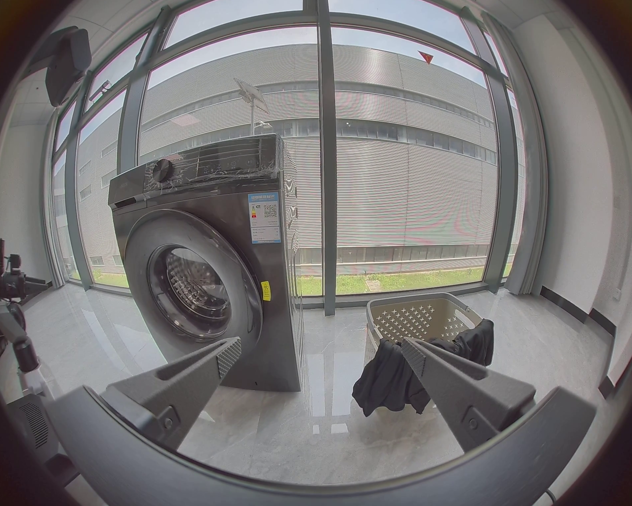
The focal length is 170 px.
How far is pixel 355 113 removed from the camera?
81.1 cm

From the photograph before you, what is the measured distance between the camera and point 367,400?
0.386 metres

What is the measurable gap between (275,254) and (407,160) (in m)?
1.022

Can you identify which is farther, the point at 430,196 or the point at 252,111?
the point at 430,196

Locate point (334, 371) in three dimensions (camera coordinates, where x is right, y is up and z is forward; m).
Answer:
(0.081, -0.512, 0.653)

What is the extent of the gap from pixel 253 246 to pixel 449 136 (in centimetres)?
138.3

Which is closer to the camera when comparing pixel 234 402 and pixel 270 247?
pixel 270 247

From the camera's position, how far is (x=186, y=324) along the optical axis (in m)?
0.461

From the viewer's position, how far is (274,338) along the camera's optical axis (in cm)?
45.5

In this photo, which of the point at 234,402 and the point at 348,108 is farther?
the point at 348,108

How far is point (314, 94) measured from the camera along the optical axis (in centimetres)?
78.7

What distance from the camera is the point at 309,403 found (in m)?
0.511

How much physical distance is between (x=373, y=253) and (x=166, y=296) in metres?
1.095

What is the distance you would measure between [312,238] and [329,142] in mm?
537

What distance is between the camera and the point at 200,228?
0.322 metres

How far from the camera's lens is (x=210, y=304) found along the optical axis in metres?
0.500

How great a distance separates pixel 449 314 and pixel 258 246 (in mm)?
721

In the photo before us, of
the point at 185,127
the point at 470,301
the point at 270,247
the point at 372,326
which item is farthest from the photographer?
the point at 470,301

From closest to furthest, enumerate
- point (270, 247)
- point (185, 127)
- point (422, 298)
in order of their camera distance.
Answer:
point (270, 247)
point (422, 298)
point (185, 127)

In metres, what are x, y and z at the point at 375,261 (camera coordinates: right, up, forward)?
(0.397, -0.056, 1.114)

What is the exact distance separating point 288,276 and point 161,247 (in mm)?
356

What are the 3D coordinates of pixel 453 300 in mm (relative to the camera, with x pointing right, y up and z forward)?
(526, -181, 541)

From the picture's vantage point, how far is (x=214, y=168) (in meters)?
0.314
